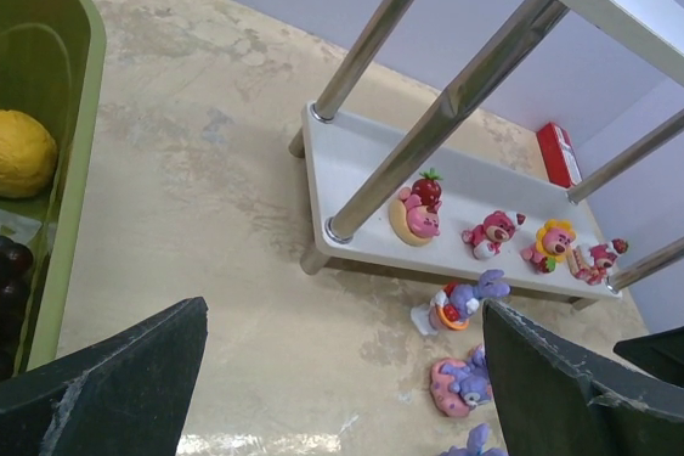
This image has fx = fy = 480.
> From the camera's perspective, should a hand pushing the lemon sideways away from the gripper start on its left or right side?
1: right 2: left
1
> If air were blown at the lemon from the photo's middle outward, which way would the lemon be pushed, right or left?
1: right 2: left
2
